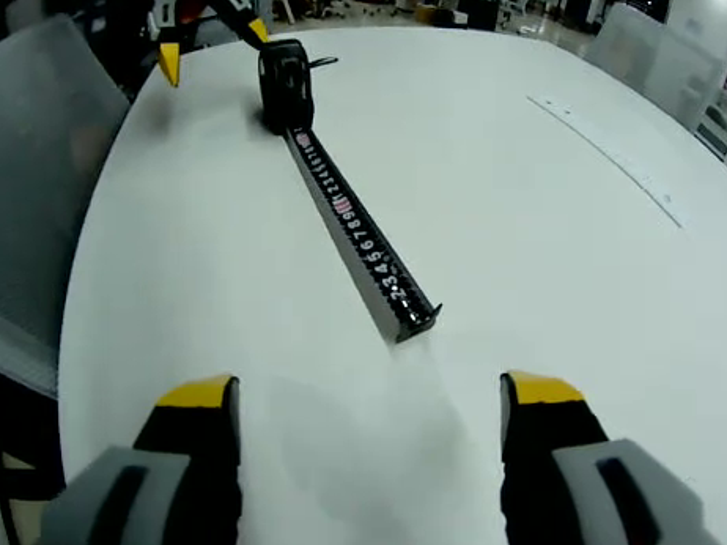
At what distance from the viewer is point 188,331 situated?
17.2cm

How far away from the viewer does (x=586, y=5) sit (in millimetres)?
3193

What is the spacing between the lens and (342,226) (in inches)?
8.41

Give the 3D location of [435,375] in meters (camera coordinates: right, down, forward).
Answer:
(0.037, 0.054, 0.165)

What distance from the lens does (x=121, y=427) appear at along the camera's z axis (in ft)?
0.430

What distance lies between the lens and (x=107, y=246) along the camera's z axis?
20.5 centimetres

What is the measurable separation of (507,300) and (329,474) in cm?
14.4

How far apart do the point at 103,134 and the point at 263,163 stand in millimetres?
262

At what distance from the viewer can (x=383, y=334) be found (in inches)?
7.05

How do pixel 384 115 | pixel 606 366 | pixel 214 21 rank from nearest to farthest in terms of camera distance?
pixel 606 366
pixel 384 115
pixel 214 21

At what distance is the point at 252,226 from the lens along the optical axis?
0.224m

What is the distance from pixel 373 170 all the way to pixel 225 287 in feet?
0.502

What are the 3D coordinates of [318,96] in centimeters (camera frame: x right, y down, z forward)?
(-5.6, -21.1, 36.0)

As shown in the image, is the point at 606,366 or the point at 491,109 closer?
the point at 606,366

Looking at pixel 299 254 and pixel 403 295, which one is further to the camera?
pixel 299 254

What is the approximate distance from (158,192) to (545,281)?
0.314m

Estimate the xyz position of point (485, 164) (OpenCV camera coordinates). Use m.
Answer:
(0.115, -0.100, 0.286)

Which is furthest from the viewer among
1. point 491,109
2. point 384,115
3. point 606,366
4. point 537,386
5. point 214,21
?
point 214,21

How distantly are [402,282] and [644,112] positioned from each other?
827 mm

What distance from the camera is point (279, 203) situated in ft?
0.785

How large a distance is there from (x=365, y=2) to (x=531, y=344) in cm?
498.6

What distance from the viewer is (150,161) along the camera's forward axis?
10.72 inches
